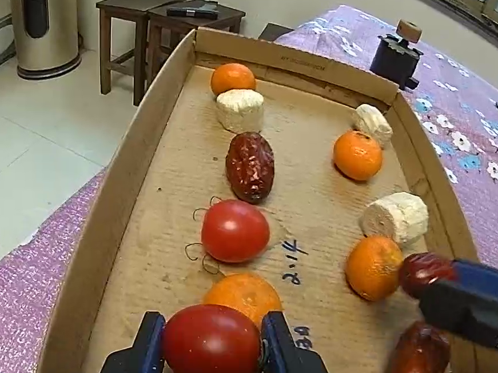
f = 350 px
- Would the small red tomato at (234, 228) go between two walls 5 centimeters apart?
A. Yes
B. No
- A.
- How far would I have to move to get from the shallow cardboard tray at (130, 267) to the wrinkled dark-red date at (250, 156) in a straight line?
A. 8.8 centimeters
B. 6.1 centimeters
- A.
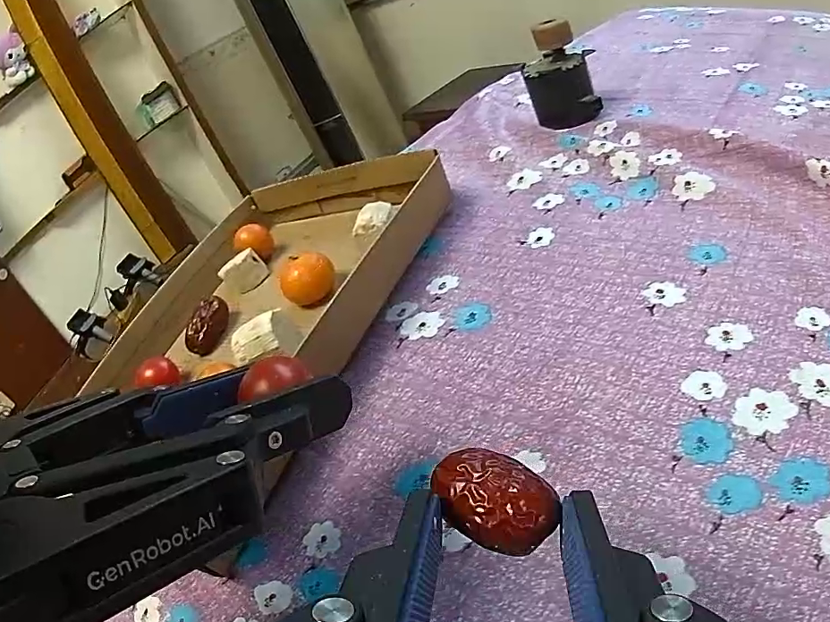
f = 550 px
- Would the smooth round red fruit at (499, 505) go between two walls 4.7 centimeters apart?
A. Yes
B. No
- A.
- How far would I have to move to get from the smooth round red fruit at (499, 505) to the small red tomato at (270, 375) in a straight line?
A. 5.4 centimeters
B. 3.0 centimeters
C. 17.7 centimeters
D. 9.8 centimeters
- D.
